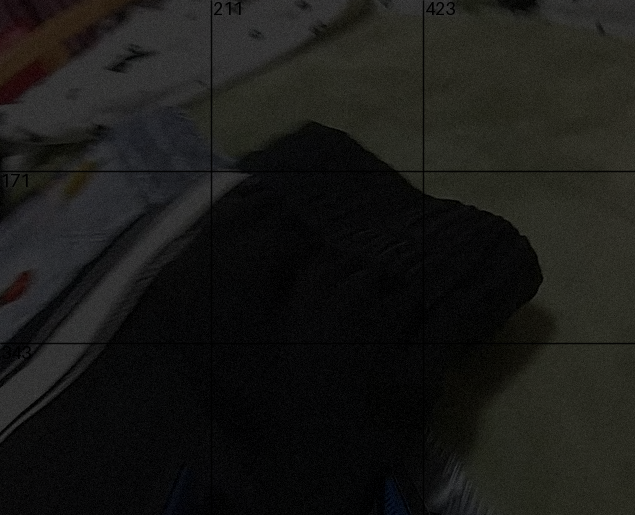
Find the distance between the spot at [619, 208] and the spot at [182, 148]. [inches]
about 14.2 inches
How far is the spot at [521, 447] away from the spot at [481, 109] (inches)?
about 10.6 inches
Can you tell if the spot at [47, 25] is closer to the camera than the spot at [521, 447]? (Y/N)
N
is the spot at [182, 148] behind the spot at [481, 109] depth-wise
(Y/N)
Y
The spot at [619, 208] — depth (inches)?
about 8.1 inches
